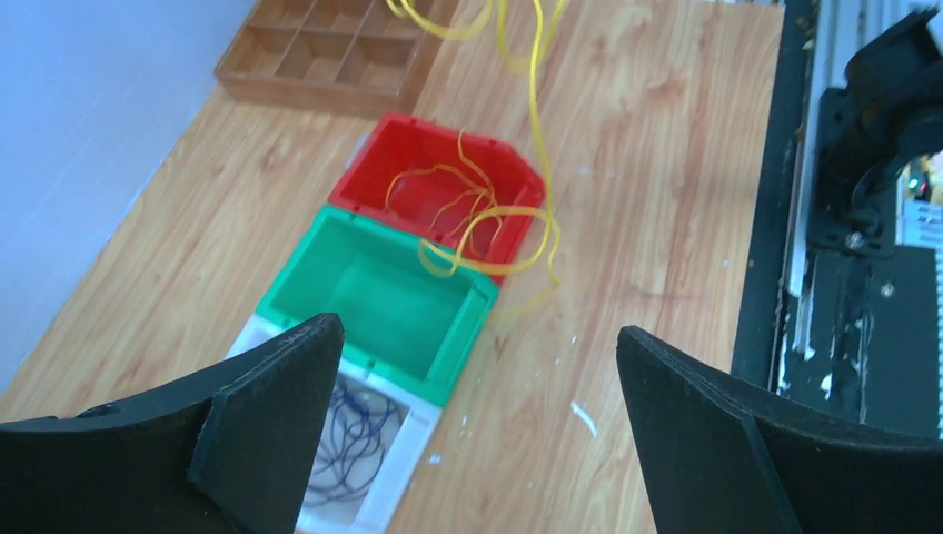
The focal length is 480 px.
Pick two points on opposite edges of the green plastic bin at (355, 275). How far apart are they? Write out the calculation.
Real size ≈ 18.4 cm
Edge pixels: (293, 254), (472, 345)
Size in the image = √((472 - 293)² + (345 - 254)²) = 201 px
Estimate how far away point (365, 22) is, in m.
0.609
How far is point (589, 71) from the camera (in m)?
0.582
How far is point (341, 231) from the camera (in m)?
0.474
